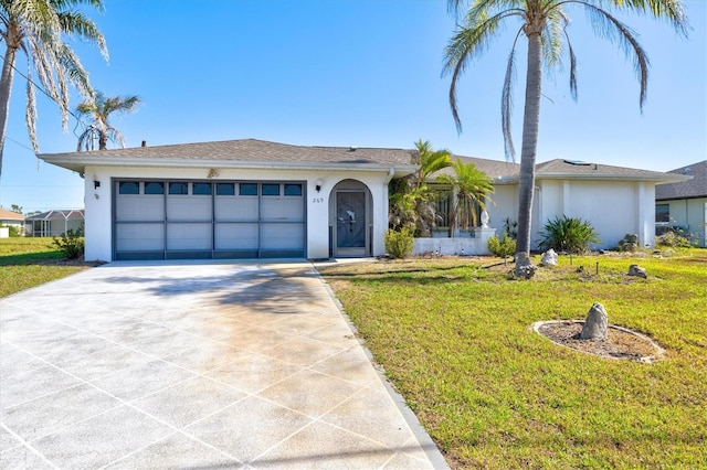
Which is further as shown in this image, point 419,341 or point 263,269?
point 263,269

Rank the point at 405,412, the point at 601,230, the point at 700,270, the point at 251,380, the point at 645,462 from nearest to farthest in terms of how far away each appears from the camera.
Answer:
the point at 645,462, the point at 405,412, the point at 251,380, the point at 700,270, the point at 601,230

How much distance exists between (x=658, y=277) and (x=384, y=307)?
689cm

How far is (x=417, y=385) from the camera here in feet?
10.5

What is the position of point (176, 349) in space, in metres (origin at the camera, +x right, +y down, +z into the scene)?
(-1.93, 1.25, 4.10)

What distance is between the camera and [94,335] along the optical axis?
4.55m

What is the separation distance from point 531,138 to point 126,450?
1013 centimetres

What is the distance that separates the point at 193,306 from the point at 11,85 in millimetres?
11673

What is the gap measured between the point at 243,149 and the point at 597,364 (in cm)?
1218

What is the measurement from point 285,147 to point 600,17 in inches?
409

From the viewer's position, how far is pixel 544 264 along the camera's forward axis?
10.2 metres

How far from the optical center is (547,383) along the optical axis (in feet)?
10.5

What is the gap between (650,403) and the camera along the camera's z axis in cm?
289

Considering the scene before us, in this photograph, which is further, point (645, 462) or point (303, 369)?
point (303, 369)

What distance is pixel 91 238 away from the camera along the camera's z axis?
11.3 m

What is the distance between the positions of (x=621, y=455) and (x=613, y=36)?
10.7 m

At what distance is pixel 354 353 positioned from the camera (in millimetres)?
3986

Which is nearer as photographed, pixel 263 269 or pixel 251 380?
pixel 251 380

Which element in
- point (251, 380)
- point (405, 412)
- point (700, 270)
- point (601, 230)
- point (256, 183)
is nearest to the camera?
point (405, 412)

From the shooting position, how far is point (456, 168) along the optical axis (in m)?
13.4

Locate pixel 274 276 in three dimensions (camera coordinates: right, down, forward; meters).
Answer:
(-1.88, 0.99, 8.96)

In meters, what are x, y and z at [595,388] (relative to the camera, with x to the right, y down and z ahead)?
(2.01, 1.28, 3.12)

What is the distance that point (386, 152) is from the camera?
59.2 feet
